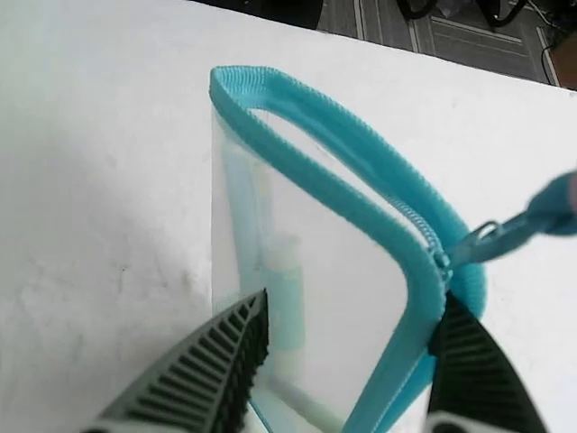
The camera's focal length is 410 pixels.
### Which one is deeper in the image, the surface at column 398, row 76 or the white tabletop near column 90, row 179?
surface at column 398, row 76

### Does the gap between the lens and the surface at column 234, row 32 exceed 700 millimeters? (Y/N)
N

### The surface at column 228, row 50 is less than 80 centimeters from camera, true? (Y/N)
Y

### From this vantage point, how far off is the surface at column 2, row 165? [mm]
315

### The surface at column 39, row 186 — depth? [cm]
31.5

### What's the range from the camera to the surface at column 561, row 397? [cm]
34.1

